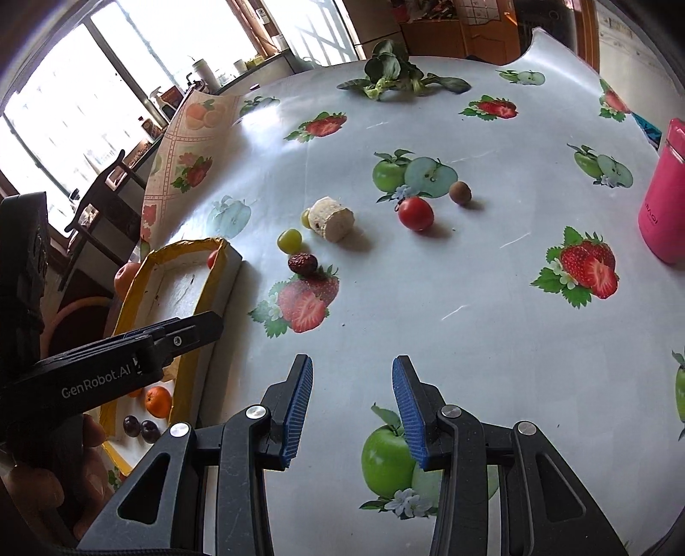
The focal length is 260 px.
A string stretched from the spot at (409, 388) to the spot at (279, 473) would measure 14.8 centimeters.
Checking the spot at (524, 406) against the spot at (279, 473), the farther from the camera turns out to be the spot at (279, 473).
Comparing the spot at (288, 436) with the spot at (539, 157), the object at greater depth is the spot at (539, 157).
Of the spot at (409, 388) and the spot at (486, 394), the one with the larger depth is the spot at (486, 394).
Going straight from the spot at (339, 423) to the spot at (524, 406) covers 12.7 centimeters.
Measured from the camera, the spot at (339, 423) is 17.0 centimeters away.
Between the spot at (486, 394) and the spot at (539, 157), the distance is 26.5 centimeters.
